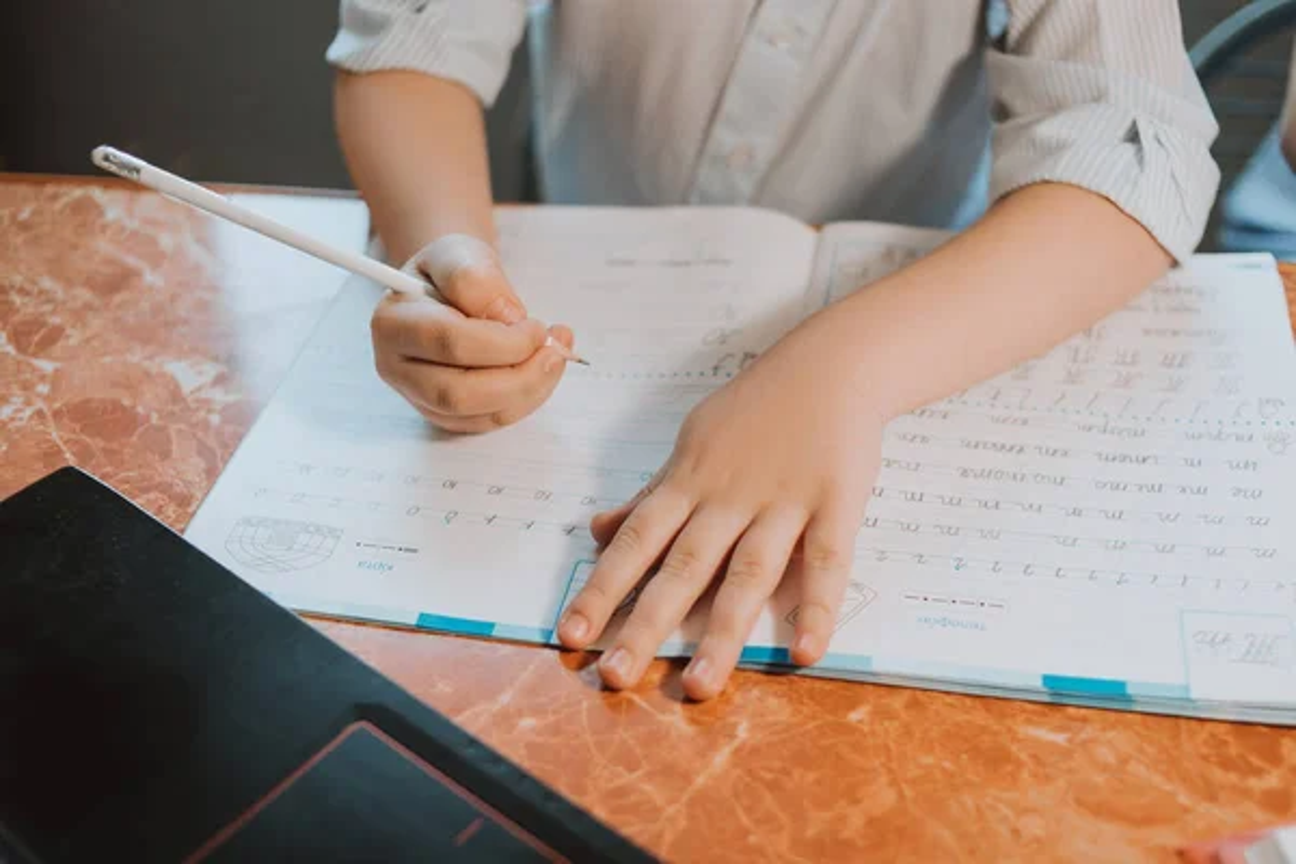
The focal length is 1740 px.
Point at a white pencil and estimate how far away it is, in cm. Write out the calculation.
Pixel: (273, 230)
Opposite edges: (91, 156), (588, 363)
Size in pixels = sqrt((588 - 91)**2 + (363 - 156)**2) = 538 px
Actual size ~ 17.0 cm
Depth = focal length * actual size / size in pixels = 1740 * 17.0 / 538 = 55.0 cm
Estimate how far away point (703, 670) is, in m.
0.497
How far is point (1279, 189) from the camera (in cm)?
73.8
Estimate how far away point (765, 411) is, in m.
0.562
